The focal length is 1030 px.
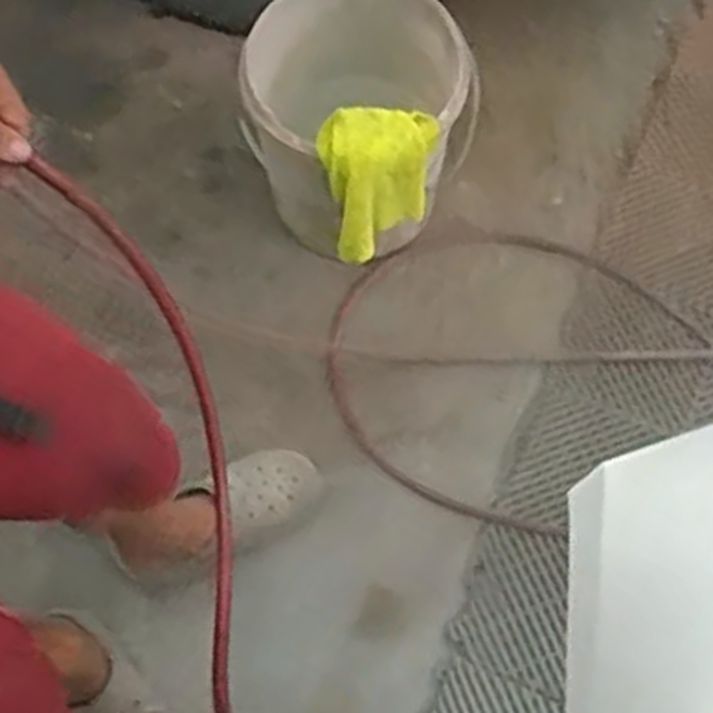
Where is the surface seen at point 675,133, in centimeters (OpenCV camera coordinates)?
(50.9, -35.7, 167.0)

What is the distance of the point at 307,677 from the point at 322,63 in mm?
839

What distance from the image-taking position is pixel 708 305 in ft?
4.95

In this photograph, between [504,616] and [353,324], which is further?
[353,324]

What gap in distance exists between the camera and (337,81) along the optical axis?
1.48 metres

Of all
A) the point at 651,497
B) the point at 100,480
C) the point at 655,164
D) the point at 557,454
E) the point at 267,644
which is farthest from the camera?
the point at 655,164

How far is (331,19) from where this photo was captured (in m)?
1.45

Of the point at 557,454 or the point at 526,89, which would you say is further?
the point at 526,89

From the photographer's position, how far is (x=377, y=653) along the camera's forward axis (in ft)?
4.26

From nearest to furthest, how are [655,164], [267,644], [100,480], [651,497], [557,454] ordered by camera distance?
[100,480]
[651,497]
[267,644]
[557,454]
[655,164]

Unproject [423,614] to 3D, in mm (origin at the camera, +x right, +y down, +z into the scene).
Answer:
(88, 339, 1347)

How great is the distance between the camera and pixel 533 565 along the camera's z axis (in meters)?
1.37

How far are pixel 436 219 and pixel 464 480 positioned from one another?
0.43 metres

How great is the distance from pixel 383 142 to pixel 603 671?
2.208 ft

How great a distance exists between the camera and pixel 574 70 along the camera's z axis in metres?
1.74

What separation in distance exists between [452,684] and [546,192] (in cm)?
76.4

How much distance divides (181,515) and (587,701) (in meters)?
0.54

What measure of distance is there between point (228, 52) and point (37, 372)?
107.1 cm

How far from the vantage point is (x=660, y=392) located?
146.2cm

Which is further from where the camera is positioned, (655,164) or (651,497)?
(655,164)

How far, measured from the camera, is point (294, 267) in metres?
1.56

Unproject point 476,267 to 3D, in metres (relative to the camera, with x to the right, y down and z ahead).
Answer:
(0.183, -0.136, 1.574)

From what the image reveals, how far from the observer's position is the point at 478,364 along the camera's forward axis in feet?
4.91
